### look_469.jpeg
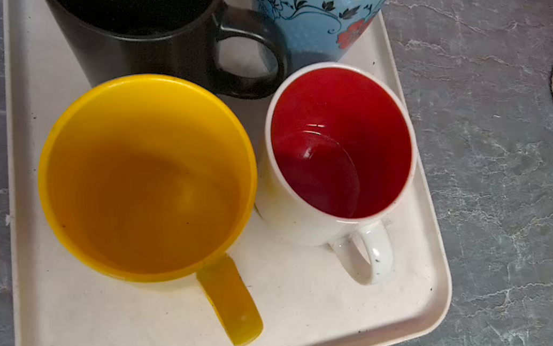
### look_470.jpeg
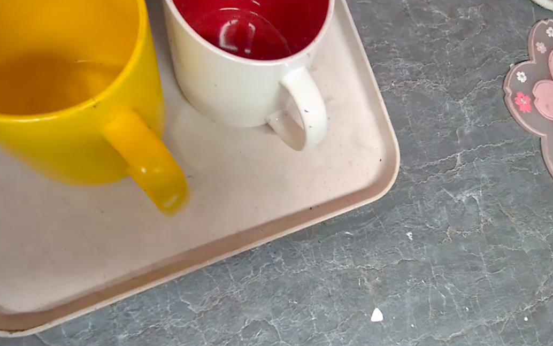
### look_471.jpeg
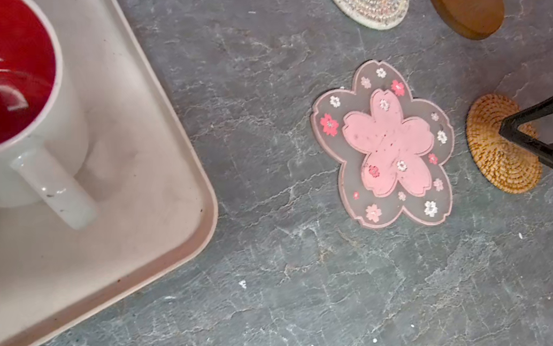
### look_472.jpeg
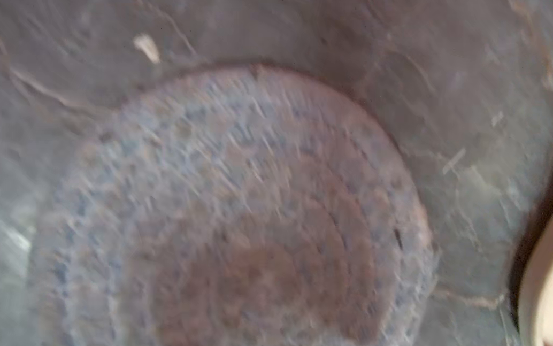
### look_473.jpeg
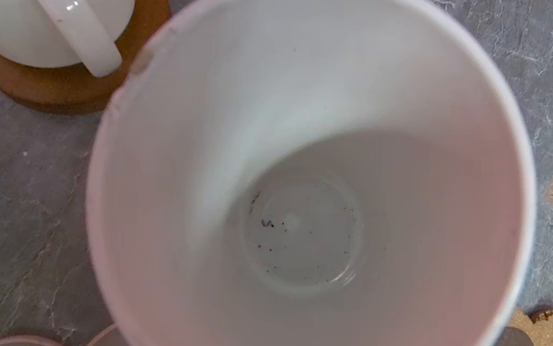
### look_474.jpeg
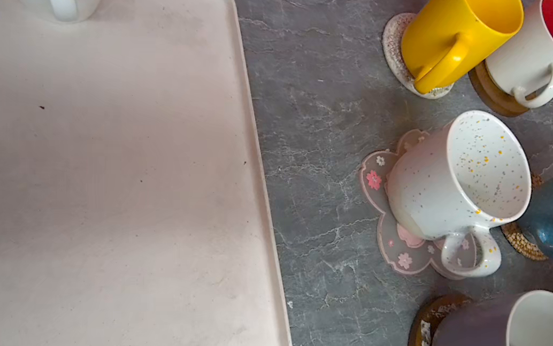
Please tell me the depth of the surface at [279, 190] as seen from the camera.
32.4 cm
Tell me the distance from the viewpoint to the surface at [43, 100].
28.7 cm
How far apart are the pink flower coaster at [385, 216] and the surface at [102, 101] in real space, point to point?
26.3 cm
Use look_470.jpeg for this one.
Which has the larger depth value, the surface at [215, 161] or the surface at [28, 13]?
the surface at [215, 161]
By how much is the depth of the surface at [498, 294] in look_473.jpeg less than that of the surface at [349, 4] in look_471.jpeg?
29.1 cm
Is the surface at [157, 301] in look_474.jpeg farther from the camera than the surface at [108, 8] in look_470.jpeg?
yes
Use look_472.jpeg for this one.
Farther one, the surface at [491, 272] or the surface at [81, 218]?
the surface at [491, 272]
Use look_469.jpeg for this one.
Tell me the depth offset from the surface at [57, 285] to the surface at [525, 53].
13.3 cm
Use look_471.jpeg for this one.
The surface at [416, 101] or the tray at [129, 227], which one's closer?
the tray at [129, 227]
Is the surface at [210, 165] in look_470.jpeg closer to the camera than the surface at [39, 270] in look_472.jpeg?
no
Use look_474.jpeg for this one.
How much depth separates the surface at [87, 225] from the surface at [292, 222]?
5.1 cm
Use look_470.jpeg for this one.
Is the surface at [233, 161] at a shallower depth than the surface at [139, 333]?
no
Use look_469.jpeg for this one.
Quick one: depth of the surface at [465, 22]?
34.7 cm
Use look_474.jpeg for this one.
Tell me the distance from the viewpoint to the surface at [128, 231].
27.3 cm
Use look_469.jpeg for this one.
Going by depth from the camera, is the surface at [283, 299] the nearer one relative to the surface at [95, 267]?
no
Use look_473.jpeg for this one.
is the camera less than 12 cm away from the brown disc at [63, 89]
no
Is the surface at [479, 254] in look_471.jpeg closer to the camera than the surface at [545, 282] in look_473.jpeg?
no
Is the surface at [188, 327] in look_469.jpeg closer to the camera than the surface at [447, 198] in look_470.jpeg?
yes
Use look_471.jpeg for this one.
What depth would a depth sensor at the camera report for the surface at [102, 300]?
21.9 cm
